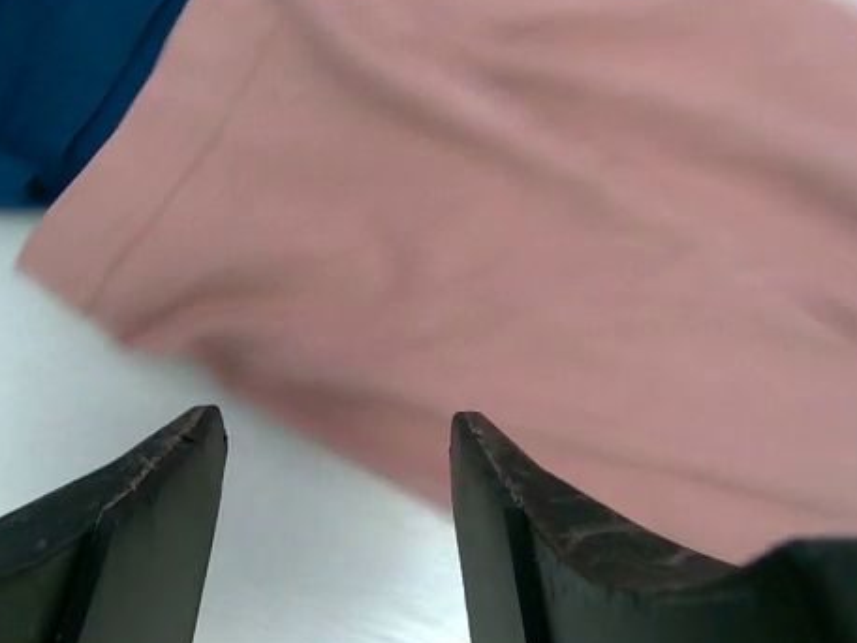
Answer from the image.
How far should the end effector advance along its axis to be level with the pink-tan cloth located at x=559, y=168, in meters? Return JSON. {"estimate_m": 0.103}
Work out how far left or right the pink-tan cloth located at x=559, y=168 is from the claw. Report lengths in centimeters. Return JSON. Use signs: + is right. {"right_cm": 6.5}
